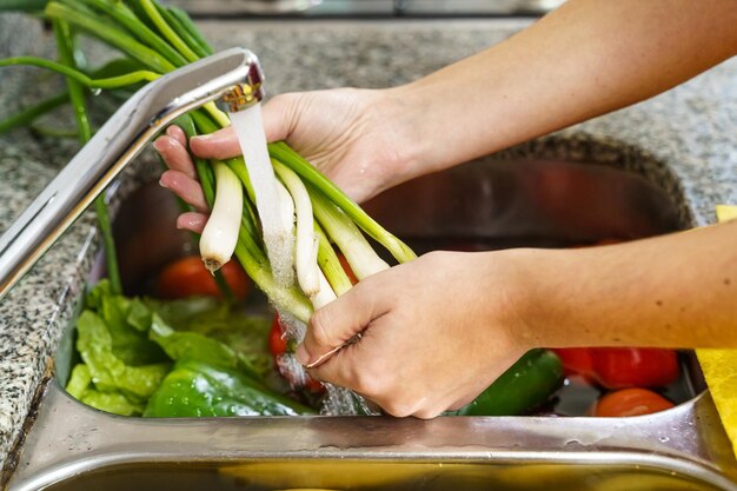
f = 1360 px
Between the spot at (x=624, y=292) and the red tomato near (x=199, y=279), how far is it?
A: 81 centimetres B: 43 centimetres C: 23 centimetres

B: 43 centimetres

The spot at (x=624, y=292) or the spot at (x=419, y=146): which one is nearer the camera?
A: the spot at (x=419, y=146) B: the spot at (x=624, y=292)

B: the spot at (x=624, y=292)

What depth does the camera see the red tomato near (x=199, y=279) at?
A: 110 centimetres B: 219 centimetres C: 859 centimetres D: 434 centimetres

A: 110 centimetres

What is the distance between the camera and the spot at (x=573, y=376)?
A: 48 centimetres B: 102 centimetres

B: 102 centimetres

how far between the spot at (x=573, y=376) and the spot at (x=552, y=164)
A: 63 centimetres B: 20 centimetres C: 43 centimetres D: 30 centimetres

B: 20 centimetres

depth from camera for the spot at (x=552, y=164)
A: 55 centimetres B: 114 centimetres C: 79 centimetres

B: 114 centimetres

